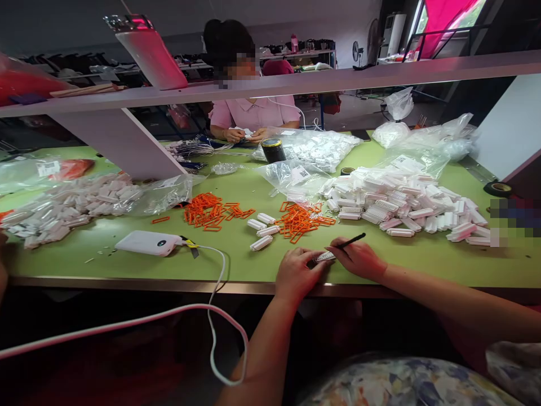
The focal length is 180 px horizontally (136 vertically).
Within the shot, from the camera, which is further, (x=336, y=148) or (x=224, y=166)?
(x=224, y=166)

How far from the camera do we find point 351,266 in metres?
0.309

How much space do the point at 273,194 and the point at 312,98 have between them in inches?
181.03

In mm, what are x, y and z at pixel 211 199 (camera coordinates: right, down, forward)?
(-182, -17, 651)

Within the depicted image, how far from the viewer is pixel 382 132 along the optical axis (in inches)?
27.29

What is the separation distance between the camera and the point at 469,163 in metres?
0.507

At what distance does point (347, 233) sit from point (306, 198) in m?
0.168

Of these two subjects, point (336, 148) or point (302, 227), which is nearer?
point (302, 227)

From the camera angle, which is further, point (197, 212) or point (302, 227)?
point (197, 212)

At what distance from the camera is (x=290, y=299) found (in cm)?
30.8

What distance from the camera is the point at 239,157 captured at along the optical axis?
0.865 metres

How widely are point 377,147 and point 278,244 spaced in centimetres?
65.8

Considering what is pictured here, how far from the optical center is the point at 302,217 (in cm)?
48.7

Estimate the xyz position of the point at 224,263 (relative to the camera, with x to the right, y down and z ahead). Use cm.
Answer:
(-9.7, 17.9, 44.0)

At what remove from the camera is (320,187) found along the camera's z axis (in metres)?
0.557

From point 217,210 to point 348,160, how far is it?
0.518 m

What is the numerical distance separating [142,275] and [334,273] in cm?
45.1

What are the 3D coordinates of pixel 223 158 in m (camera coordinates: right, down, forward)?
(-0.200, -0.269, 0.888)

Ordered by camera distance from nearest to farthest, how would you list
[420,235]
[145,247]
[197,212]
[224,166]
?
[420,235]
[145,247]
[197,212]
[224,166]

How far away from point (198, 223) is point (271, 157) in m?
0.343

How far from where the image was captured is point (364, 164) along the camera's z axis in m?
0.601

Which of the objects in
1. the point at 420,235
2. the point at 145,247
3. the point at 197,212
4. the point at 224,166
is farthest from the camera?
the point at 224,166

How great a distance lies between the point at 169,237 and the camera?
0.532m
